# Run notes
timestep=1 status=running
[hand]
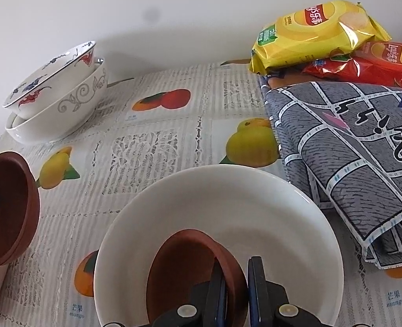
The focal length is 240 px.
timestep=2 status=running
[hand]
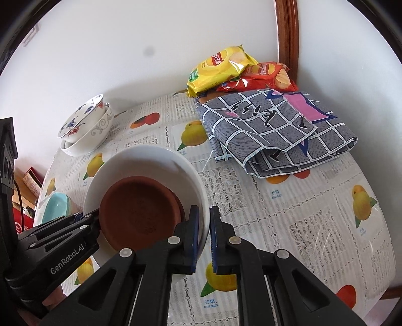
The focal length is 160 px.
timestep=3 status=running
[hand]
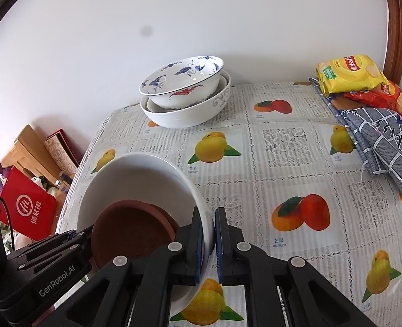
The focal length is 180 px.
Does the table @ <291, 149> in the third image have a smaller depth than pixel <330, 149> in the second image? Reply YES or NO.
NO

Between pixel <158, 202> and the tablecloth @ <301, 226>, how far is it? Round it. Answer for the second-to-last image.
7 inches

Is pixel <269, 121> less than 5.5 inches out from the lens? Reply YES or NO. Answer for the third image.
NO

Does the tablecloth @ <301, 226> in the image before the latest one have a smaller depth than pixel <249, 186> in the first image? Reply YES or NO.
NO

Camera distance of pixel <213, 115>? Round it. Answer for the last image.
13 inches

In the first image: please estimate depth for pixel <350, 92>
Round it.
8 inches

